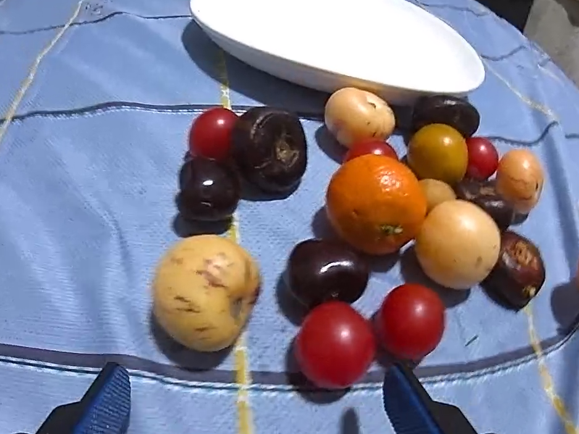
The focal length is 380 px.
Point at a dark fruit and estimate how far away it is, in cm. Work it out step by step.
Location: (324, 270)
Opposite edges: (285, 277), (367, 265)
Apparent span = √((367 - 285)² + (277 - 265)²) = 83 px
True span ≈ 3.3 cm
Distance = focal length × true span / apparent span = 380 × 3.3 / 83 = 15.1 cm
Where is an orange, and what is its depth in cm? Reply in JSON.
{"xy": [376, 200], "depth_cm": 14.8}
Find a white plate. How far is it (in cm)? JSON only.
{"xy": [324, 33], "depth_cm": 29.6}
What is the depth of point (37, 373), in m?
0.133
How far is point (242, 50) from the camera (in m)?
0.214
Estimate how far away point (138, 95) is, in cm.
22.7
